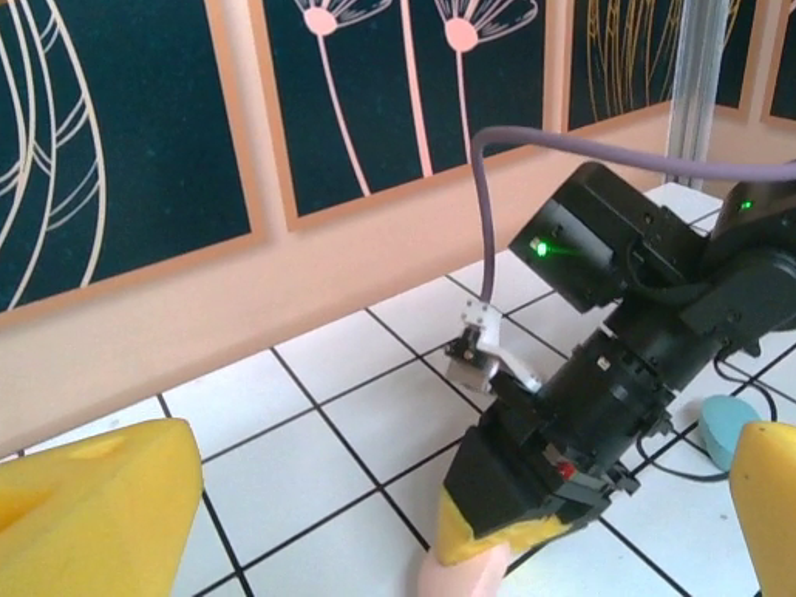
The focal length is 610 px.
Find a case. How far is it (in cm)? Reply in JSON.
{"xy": [459, 571], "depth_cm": 33.4}
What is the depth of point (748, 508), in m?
0.083
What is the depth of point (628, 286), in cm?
31.9
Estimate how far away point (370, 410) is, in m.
0.488
